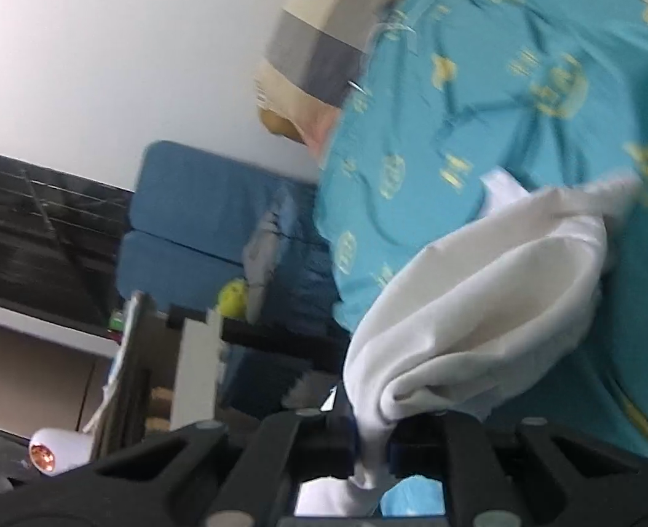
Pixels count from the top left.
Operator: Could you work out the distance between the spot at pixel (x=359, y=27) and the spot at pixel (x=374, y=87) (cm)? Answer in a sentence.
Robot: That's roughly 22.0 centimetres.
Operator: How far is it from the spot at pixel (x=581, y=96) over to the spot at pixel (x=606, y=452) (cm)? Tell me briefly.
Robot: Best guess: 40.0 centimetres.
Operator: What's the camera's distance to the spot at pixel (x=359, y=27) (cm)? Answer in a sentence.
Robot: It's about 102.5 centimetres away.
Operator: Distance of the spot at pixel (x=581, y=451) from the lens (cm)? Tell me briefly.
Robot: Roughly 7.1 centimetres.
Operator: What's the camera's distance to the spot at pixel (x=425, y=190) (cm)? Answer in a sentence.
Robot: That's 61.9 centimetres.
